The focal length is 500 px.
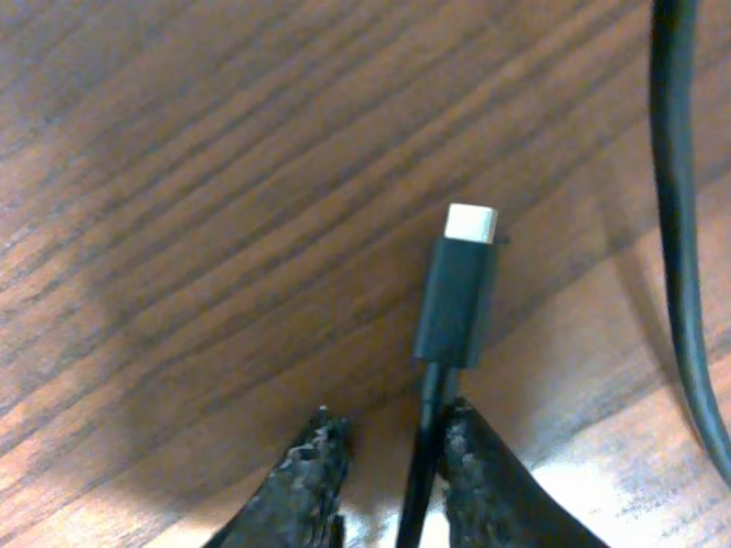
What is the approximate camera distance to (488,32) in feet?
0.30

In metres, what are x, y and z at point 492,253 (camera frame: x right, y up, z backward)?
(0.024, 0.004, -0.091)

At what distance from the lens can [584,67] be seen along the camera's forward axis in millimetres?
92

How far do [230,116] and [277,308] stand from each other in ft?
0.12

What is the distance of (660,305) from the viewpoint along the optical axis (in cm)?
9.6

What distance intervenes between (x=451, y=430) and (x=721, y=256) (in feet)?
0.21

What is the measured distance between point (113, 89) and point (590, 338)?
0.343ft

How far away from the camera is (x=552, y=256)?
0.10 m

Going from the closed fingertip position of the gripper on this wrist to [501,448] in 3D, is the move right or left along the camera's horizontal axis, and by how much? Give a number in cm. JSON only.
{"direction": "right", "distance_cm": 1.9}

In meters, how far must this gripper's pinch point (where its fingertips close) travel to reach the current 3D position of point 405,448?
0.008

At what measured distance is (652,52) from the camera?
91 mm

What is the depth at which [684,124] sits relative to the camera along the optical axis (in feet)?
0.30

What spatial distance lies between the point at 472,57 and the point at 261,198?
0.159 feet

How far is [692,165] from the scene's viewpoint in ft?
0.30

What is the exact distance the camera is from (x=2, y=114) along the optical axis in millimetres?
96

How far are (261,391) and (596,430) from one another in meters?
0.07

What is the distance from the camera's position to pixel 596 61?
92 millimetres

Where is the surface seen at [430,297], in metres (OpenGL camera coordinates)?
(0.012, -0.004, -0.092)

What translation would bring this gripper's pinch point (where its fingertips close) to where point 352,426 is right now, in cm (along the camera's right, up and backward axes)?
(-0.4, 0.4, -0.5)

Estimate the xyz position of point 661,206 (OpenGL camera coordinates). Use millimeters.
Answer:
(57, 13, -93)

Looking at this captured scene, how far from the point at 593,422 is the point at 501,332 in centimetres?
2.6
